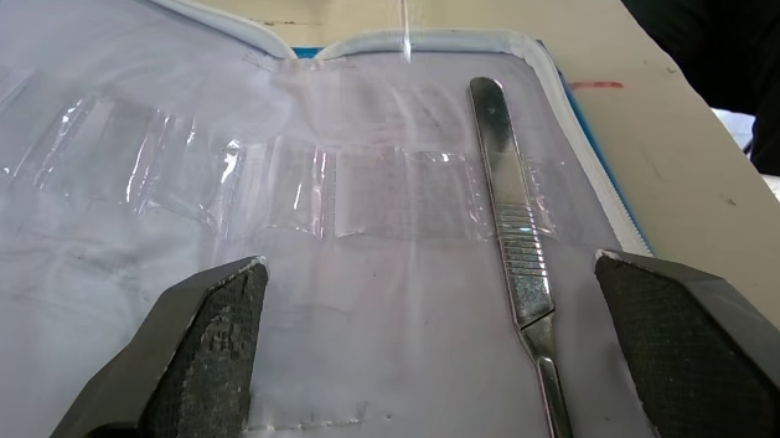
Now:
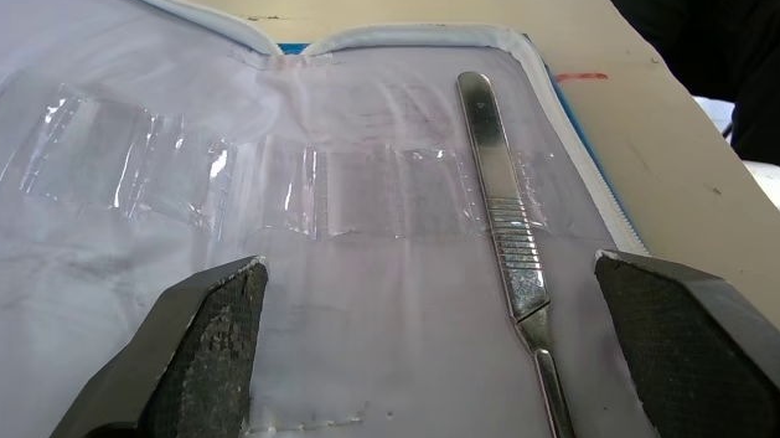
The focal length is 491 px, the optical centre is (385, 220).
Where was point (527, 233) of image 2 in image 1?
[534, 240]
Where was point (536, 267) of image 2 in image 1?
[542, 274]
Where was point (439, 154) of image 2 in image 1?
[448, 158]
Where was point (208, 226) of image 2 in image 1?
[216, 224]
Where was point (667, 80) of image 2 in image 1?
[684, 90]
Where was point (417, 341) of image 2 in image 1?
[418, 345]
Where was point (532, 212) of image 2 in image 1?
[540, 219]
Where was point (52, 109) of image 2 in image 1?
[70, 109]
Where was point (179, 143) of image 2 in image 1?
[189, 142]
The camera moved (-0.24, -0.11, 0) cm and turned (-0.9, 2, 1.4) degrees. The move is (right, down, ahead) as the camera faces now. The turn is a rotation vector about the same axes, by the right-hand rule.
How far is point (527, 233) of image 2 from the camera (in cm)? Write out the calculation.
Same point in image 1: (534, 240)
Lens distortion: small
With the camera's turn undone = (534, 240) rotated by (0.9, -2, -1.4) degrees = (516, 229)
Shift in x = 516 - 527 = -11 px
Pixels from centre = 516 - 385 = 131 px
Depth = (focal length × move right - pixels from centre × move ahead) / shift = (491 × (-0.24) - 131 × 0) / (-11) = (-117.84 - 0) / (-11) = -117.84 / (-11) = 10.7 cm
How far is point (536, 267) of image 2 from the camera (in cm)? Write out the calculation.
Same point in image 1: (542, 274)
Lens distortion: small
With the camera's turn undone = (542, 274) rotated by (0.9, -2, -1.4) degrees = (524, 262)
Shift in x = 524 - 536 = -12 px
Pixels from centre = 524 - 385 = 139 px
Depth = (focal length × move right - pixels from centre × move ahead) / shift = (491 × (-0.24) - 139 × 0) / (-12) = (-117.84 - 0) / (-12) = -117.84 / (-12) = 9.8 cm
